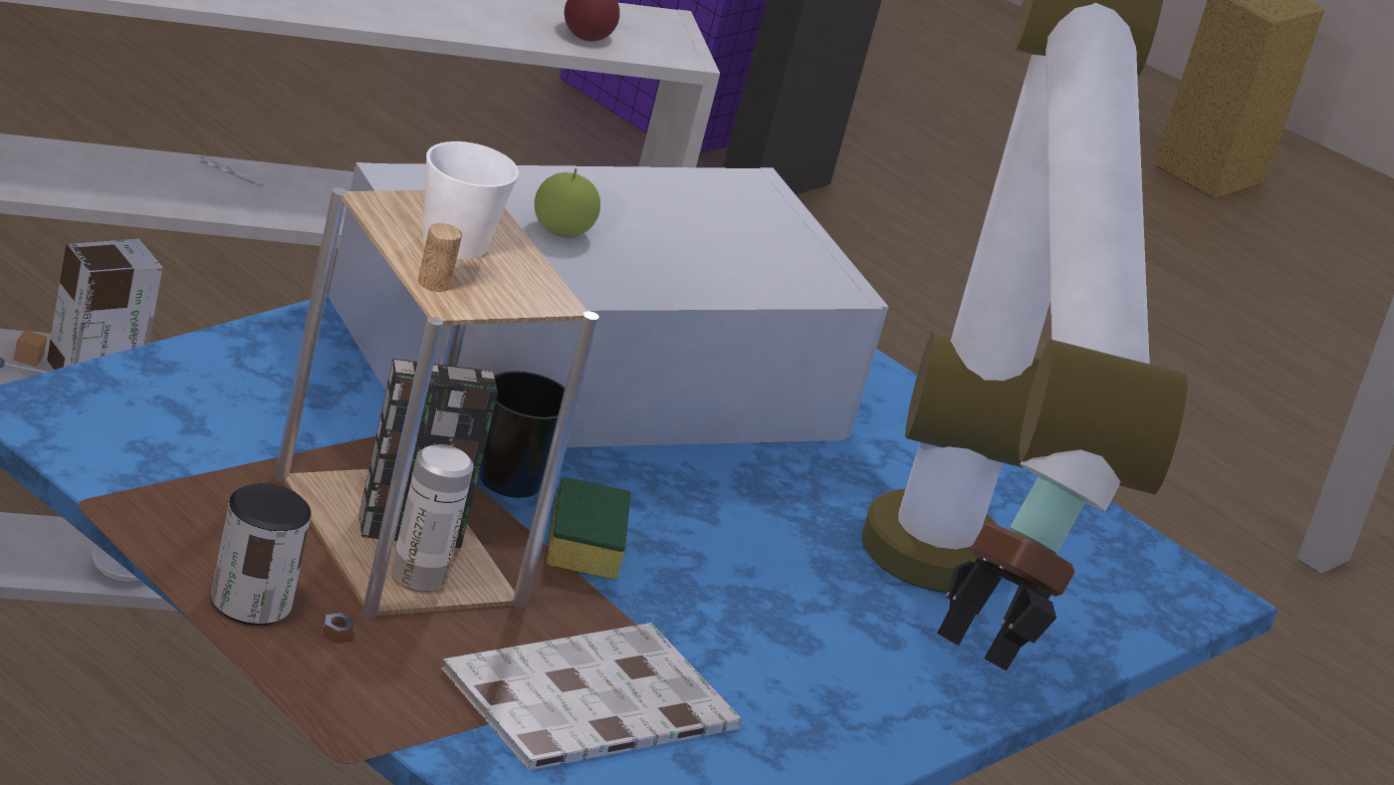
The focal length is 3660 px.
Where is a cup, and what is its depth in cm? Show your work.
Location: (467, 191)
Edge pixels: (425, 182), (501, 214)
Apparent span = √((501 - 425)² + (214 - 182)²) = 82 px
Real span ≈ 7.4 cm
Depth = focal length · real span / apparent span = 3660 · 7.4 / 82 = 330.3 cm
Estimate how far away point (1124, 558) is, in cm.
376.4
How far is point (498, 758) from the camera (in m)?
3.209
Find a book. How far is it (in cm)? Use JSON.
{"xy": [589, 695], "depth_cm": 330.5}
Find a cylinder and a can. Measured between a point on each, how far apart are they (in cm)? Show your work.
Cylinder: pixel (439, 257), depth ≈ 323.1 cm
Can: pixel (260, 554), depth ≈ 325.6 cm
Difference across the image ≈ 30.9 cm
Depth difference = 325.6 - 323.1 = 2.5 cm
Distance = √(difference across the image² + depth difference²) = √(30.9² + 2.5²) = 31.0 cm
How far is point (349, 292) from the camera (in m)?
3.795
